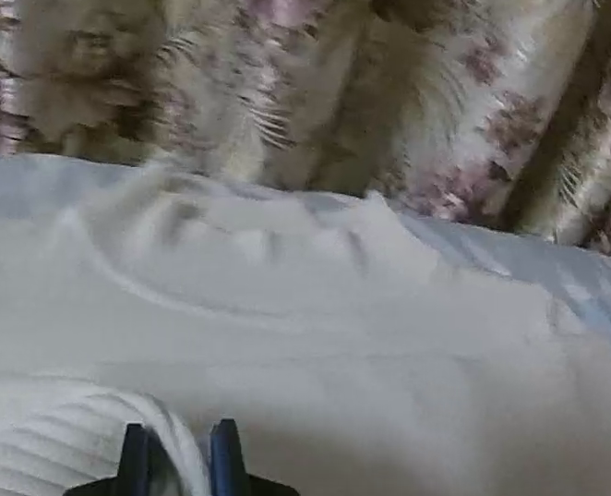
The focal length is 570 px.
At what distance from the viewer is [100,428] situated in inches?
5.04

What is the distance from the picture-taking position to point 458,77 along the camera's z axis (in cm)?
49.3

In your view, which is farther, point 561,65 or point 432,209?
point 432,209

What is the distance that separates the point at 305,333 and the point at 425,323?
0.214 feet

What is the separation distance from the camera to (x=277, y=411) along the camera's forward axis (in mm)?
214

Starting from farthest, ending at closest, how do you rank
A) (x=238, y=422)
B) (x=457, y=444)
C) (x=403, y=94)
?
(x=403, y=94), (x=457, y=444), (x=238, y=422)

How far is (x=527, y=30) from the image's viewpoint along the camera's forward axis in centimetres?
42.5

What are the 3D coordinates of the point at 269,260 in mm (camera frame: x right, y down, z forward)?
(-17, 6, 270)

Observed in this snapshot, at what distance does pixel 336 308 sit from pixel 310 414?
0.06 metres

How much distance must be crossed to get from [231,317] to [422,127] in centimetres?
36.8

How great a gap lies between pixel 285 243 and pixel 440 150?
0.30 meters

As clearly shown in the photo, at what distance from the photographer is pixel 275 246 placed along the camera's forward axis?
0.28m

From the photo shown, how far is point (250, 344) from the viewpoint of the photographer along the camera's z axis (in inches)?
9.19

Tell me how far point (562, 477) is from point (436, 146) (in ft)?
1.19

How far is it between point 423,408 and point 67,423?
0.16 meters

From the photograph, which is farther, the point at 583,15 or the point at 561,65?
the point at 561,65

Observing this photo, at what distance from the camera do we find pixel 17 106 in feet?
1.46

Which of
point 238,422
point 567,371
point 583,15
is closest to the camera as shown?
point 238,422

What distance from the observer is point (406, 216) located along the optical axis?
34.4cm

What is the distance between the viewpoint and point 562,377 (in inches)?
10.81

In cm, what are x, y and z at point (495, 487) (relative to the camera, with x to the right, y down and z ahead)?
(8.5, 9.7, 21.8)

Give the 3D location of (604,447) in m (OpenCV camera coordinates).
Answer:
(0.158, 0.095, 0.249)

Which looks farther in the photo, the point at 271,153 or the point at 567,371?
the point at 271,153
